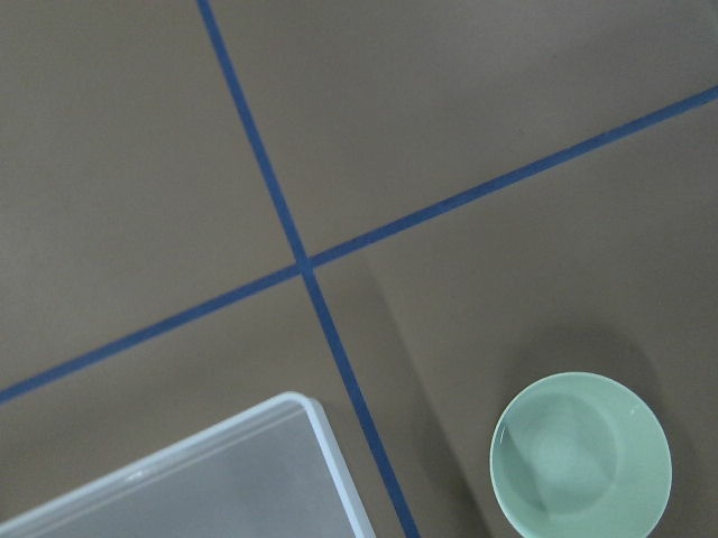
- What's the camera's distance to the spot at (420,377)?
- 399 millimeters
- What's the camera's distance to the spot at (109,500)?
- 391 millimeters
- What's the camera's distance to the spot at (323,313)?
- 409 millimeters
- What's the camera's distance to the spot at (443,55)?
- 438 millimeters
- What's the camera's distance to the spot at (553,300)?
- 404 millimeters
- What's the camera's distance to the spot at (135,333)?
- 411 millimeters
